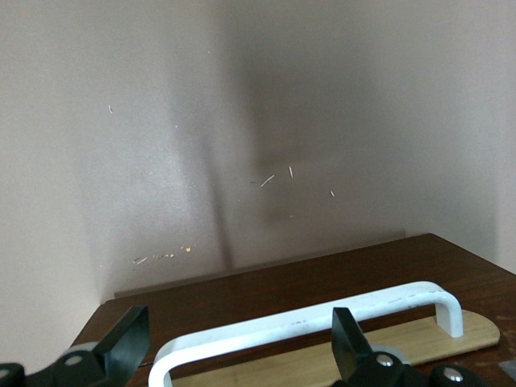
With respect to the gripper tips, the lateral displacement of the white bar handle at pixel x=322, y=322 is 4.4 centimetres right.
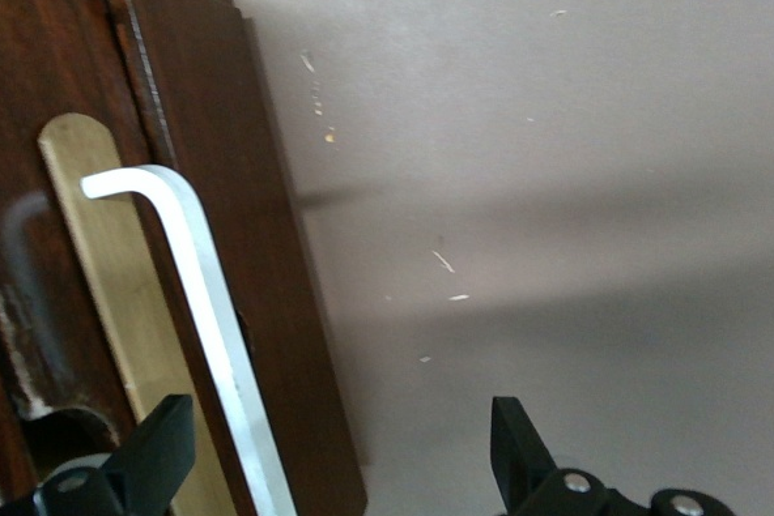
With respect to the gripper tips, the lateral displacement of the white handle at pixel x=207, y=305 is 4.2 centimetres left.
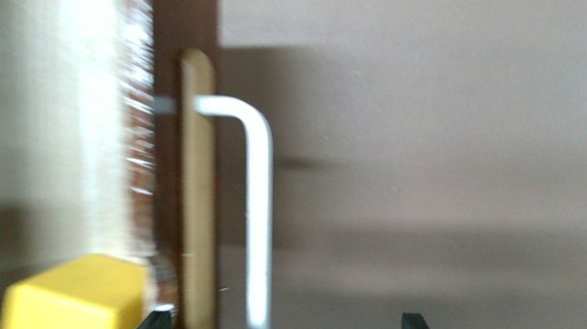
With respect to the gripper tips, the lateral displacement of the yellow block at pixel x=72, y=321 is 9.2 centimetres left.
